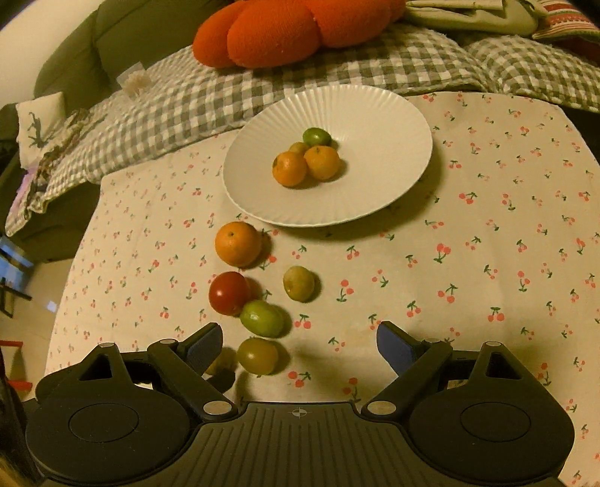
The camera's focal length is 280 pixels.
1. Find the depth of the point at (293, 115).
311 mm
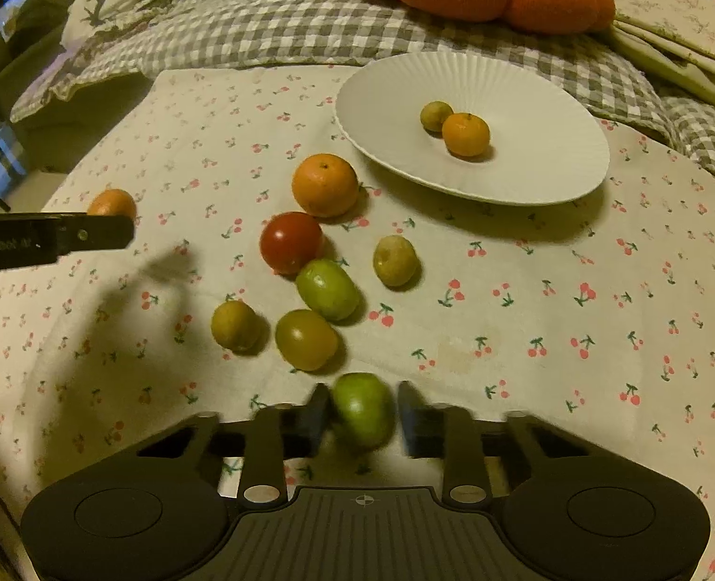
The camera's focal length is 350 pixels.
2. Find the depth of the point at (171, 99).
373 mm
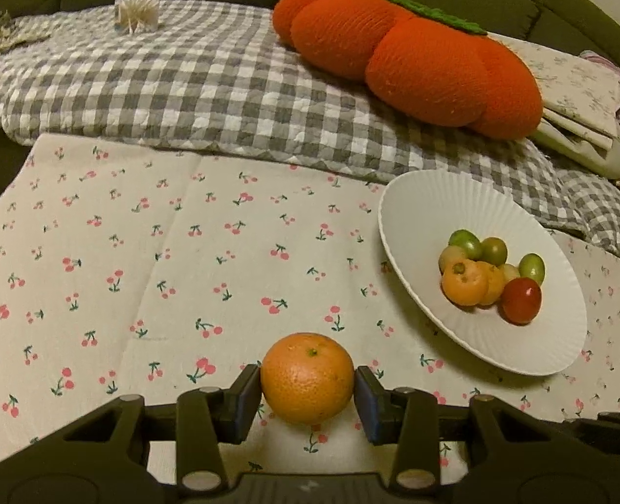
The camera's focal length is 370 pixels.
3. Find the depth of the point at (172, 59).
335 mm
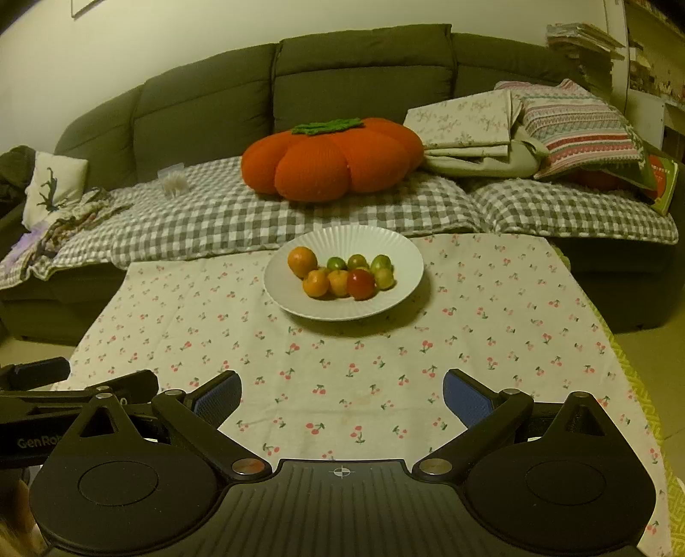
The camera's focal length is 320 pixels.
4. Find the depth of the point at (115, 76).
945 mm
